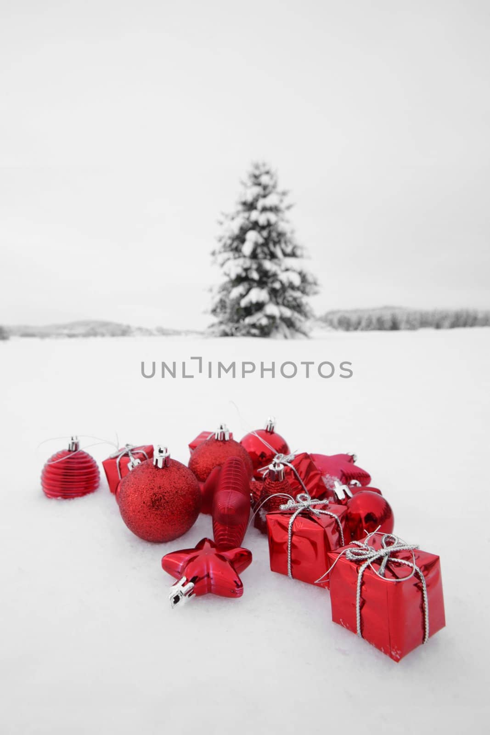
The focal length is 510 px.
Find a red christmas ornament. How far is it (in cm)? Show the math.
Location: (159, 498)
Edge pixels: (154, 541), (165, 447)
Size in pixels = sqrt((165 - 154)^2 + (541 - 447)^2) = 95 px
Physical size ≈ 6.6 cm
Distance = focal length * physical size / size in pixels = 510 * 6.6 / 95 = 35.4 cm
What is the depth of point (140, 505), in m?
0.351
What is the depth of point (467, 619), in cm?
29.9
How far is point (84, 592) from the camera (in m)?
0.317
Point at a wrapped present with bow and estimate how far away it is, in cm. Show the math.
Location: (386, 592)
Edge pixels: (342, 548), (429, 636)
Size in pixels = sqrt((429 - 342)^2 + (636 - 548)^2) = 124 px
Physical size ≈ 6.7 cm
Distance = focal length * physical size / size in pixels = 510 * 6.7 / 124 = 27.6 cm
